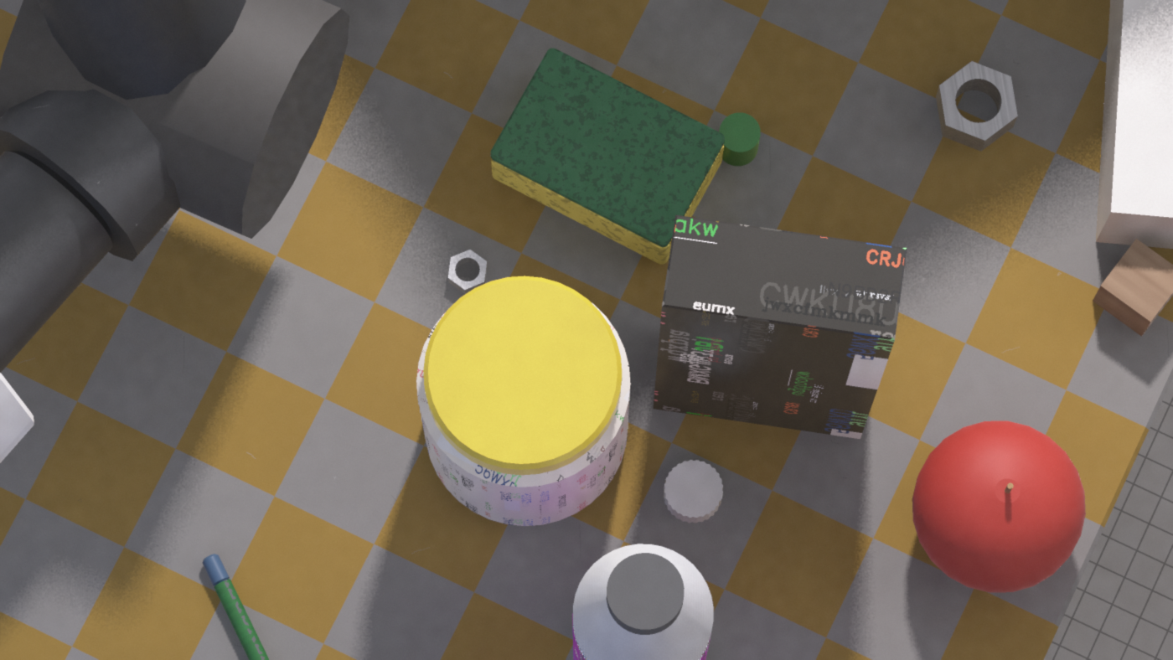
How wide is the sponge at (606,155) where the fingers would close on it? [feet]
0.2 ft.

How wide is the jar where the fingers would close on it? [feet]
0.3 ft.

I want to know how far the nut at (467,259) is from the camera. [feet]
5.3 ft.

Tell me how long the sponge at (606,155) is, end to end. [feet]
0.3 ft.

